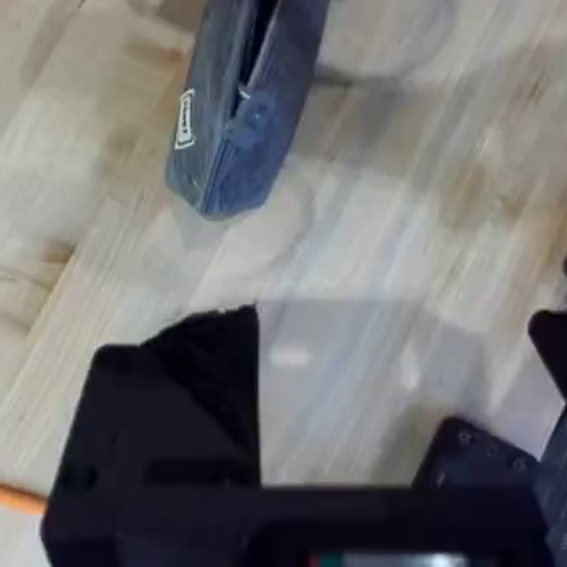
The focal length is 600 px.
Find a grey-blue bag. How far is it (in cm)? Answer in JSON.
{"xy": [252, 71], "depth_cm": 35.2}
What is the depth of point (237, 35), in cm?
35.1
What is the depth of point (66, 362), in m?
0.424
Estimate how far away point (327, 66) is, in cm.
44.7
